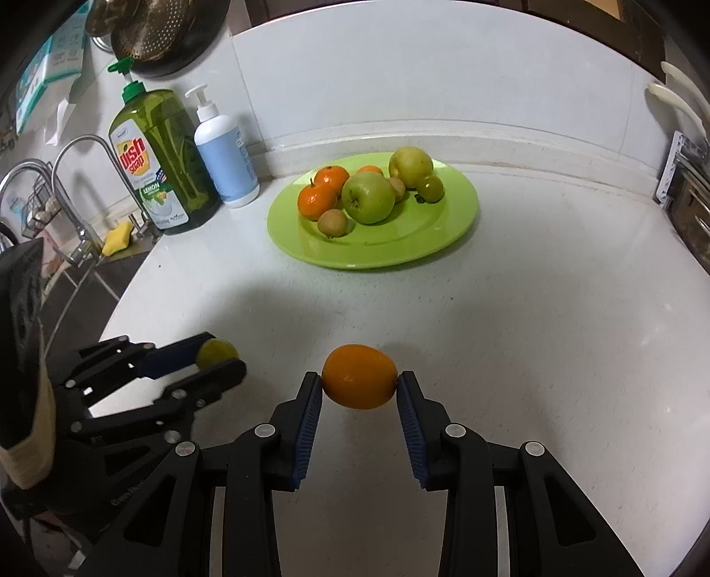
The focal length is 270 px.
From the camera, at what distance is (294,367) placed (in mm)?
184

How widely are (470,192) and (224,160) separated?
0.295 meters

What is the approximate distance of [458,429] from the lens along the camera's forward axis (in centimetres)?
7.7

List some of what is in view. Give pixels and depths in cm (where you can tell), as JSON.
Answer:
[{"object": "yellow sponge", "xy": [118, 233]}, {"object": "counter", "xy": [533, 333], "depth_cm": 16.9}]

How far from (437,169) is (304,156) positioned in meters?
0.193

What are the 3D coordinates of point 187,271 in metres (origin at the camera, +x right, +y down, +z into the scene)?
(-0.201, -0.039, 0.277)

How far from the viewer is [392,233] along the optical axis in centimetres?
24.7

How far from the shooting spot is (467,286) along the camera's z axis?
0.670 feet

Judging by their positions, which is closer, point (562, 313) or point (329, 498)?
point (329, 498)

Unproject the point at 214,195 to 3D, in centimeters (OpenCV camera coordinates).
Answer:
(-21.2, -16.3, 34.2)

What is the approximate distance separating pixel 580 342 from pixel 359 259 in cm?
18.8

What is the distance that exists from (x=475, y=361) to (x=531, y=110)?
360 mm

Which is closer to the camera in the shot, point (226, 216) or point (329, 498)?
point (329, 498)

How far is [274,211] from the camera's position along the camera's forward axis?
11.01 inches

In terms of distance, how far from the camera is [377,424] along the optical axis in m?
0.153

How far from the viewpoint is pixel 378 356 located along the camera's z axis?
12.2 centimetres

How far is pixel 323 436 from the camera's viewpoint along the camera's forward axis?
0.152m

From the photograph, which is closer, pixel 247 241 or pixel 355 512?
pixel 355 512
